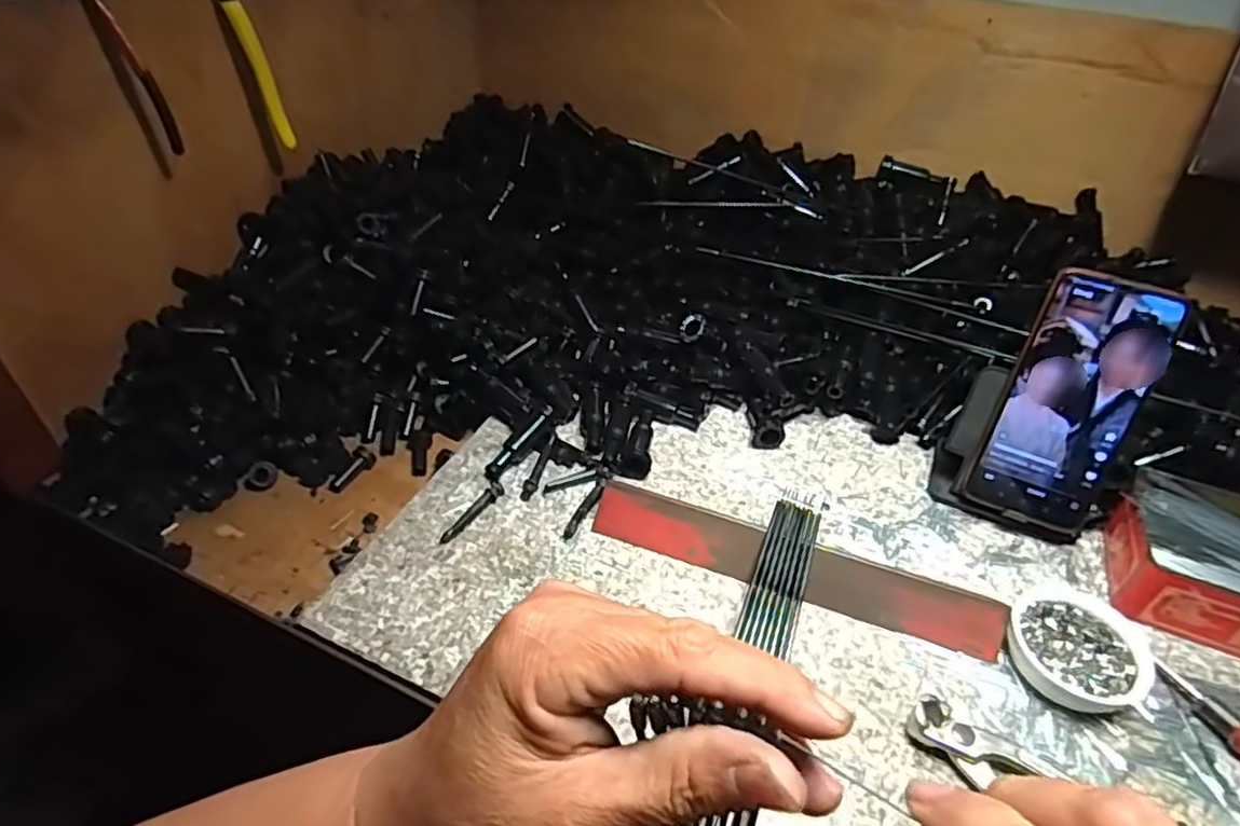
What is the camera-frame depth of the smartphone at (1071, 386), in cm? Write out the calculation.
Edge pixels: (1131, 280), (1015, 521)
Real size parallel to the image plane ≈ 17.6 cm
Apparent size = sqrt((1131 - 1015)^2 + (521 - 280)^2) = 267 px
Focal length ≈ 690 px
Distance from the camera = focal length * real size / apparent size = 690 * 17.6 / 267 = 45.5 cm
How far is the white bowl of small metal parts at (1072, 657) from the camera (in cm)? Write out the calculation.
Edge pixels: (1008, 652), (1152, 652)
Real size parallel to the image plane ≈ 8.4 cm
Apparent size = 1152 - 1008 = 144 px
Distance from the camera = focal length * real size / apparent size = 690 * 8.4 / 144 = 40.2 cm
